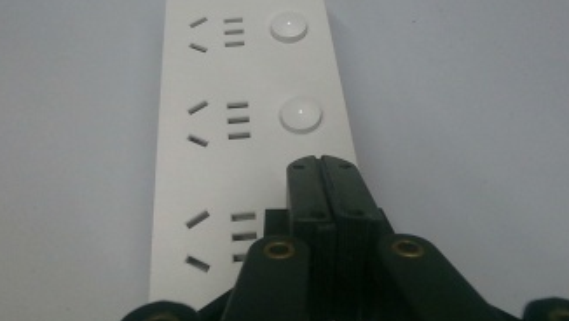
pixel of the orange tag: not in this picture
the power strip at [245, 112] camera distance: 13.6cm
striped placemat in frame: no
